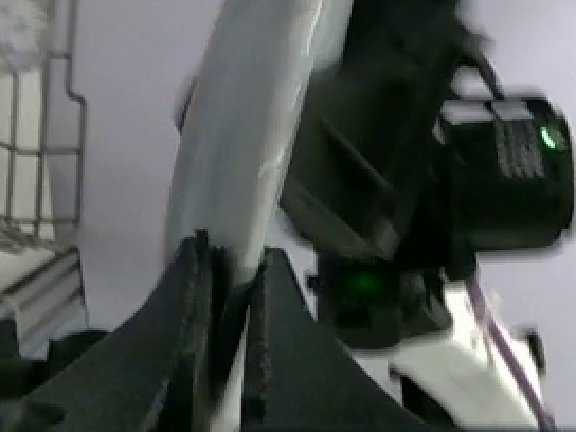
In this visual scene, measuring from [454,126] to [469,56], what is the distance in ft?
0.23

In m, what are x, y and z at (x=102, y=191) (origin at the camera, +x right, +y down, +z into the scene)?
(-0.201, -0.027, 0.895)

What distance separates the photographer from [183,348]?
0.313 ft

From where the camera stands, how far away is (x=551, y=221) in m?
0.35

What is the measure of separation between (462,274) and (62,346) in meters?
0.34

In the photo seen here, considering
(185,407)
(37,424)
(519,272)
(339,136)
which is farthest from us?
(519,272)

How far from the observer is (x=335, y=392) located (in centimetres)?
8.3

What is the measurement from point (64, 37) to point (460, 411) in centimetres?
57.2

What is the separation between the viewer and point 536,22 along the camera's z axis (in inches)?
32.14

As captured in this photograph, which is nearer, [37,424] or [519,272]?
[37,424]

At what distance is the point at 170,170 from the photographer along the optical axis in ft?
2.90

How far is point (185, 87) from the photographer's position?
2.829 ft

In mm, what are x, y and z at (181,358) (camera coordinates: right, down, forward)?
(-12, 16, 93)

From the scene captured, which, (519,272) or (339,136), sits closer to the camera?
(339,136)

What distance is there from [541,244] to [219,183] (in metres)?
0.25

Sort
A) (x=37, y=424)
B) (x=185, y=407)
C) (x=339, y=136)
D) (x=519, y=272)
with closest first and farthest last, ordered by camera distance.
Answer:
(x=37, y=424), (x=185, y=407), (x=339, y=136), (x=519, y=272)

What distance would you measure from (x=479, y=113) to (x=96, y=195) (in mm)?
609

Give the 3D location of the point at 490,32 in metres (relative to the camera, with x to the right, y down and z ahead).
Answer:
(0.203, -0.184, 0.824)

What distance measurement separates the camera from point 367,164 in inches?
10.00

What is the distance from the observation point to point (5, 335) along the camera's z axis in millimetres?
713

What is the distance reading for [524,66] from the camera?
0.83 metres

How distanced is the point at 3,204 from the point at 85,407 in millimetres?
699

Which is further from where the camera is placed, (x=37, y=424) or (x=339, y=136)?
(x=339, y=136)
